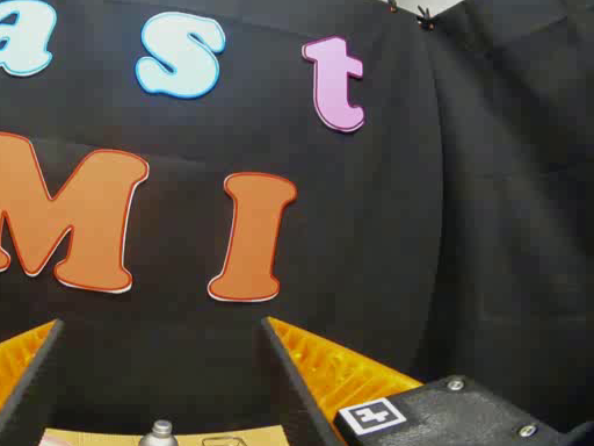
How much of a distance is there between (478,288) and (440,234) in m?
0.22

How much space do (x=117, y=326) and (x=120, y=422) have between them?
0.852 ft

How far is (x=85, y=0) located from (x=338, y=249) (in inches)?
36.18

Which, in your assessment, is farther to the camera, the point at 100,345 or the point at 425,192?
the point at 425,192

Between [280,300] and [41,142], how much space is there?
0.63m

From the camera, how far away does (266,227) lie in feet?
2.67

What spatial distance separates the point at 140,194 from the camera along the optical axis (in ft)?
2.28

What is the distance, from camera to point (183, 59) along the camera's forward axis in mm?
756

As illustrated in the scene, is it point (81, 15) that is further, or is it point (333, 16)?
point (333, 16)

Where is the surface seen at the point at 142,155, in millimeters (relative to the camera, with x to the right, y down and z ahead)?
(-306, -154, 702)

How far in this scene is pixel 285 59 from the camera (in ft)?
2.89

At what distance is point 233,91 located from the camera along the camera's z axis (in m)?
0.81

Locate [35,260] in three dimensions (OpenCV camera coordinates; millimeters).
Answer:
(-478, 100, 591)

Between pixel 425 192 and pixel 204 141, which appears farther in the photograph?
pixel 425 192

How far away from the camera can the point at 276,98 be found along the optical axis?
85.5 centimetres

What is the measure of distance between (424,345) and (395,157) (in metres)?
0.60

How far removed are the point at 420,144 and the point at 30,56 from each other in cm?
105.3

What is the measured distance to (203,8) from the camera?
0.79 metres

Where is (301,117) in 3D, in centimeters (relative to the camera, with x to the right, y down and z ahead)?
(1.8, -28.2, 88.0)

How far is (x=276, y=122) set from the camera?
84.8cm

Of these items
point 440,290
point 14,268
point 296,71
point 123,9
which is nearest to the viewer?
point 14,268

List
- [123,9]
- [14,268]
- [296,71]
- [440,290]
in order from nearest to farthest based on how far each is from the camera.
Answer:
[14,268], [123,9], [296,71], [440,290]

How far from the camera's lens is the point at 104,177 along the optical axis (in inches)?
25.93
